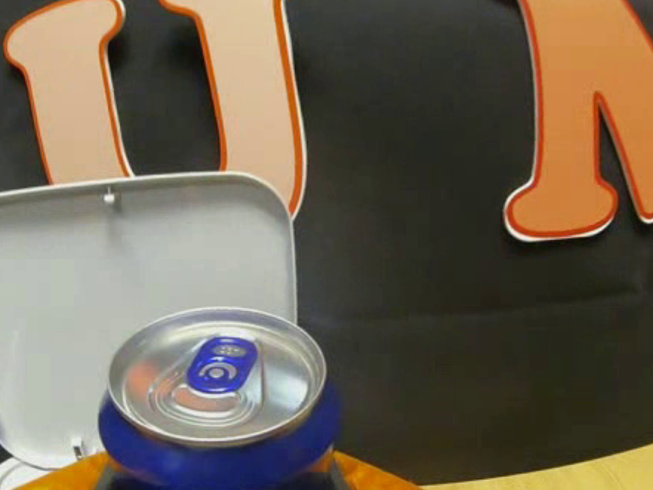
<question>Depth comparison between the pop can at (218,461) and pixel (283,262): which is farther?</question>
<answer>I think pixel (283,262).</answer>
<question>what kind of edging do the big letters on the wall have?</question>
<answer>a darker orange outline with a white edge</answer>
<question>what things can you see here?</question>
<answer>a drink can, an open pale lid behind it, and big cut-out letters on a black backdrop.</answer>
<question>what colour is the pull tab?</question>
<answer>blue</answer>
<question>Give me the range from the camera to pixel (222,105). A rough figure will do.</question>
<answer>Estimated at 0.40 m.</answer>
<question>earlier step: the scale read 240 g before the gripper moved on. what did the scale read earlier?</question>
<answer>240 g</answer>
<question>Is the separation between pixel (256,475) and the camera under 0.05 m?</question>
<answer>no</answer>
